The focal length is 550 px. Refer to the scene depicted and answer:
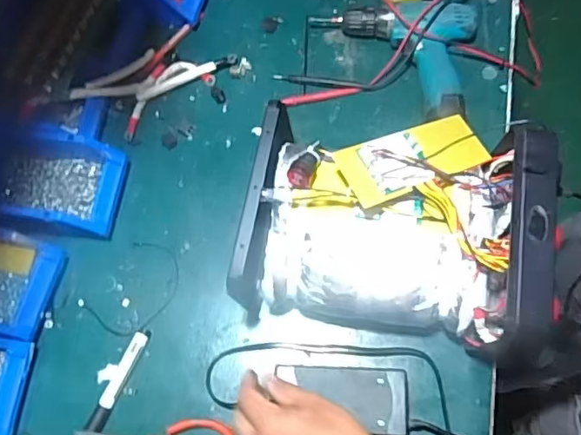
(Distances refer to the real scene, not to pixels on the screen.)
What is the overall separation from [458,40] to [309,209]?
0.354m

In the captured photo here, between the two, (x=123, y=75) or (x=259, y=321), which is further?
(x=123, y=75)

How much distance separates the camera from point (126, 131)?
761mm

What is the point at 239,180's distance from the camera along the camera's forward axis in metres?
0.745

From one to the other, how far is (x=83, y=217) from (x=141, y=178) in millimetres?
91

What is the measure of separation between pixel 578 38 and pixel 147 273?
5.003 ft

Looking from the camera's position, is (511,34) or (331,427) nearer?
(331,427)

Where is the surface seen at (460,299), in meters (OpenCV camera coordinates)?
(0.180, 0.087, 0.578)

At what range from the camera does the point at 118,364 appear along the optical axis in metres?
0.665

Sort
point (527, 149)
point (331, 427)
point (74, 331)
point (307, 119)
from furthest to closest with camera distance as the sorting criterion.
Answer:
point (307, 119) > point (74, 331) > point (527, 149) > point (331, 427)

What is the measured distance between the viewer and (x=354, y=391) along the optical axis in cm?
60.9

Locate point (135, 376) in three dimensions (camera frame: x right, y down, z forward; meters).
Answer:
(-0.185, 0.189, 0.662)

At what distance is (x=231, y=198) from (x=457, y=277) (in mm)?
315

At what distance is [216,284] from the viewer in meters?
0.710

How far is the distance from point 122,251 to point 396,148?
37.3cm

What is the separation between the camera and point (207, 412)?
0.650 meters

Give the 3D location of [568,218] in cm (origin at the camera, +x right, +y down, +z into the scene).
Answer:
(43.9, 0.1, 85.9)

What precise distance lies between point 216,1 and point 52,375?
22.51 inches

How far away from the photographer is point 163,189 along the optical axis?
0.743 meters

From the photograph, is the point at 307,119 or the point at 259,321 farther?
the point at 307,119

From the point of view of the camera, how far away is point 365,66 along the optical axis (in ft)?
2.627

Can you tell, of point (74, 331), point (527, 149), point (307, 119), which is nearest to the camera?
point (527, 149)

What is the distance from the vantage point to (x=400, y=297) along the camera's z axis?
0.588 metres
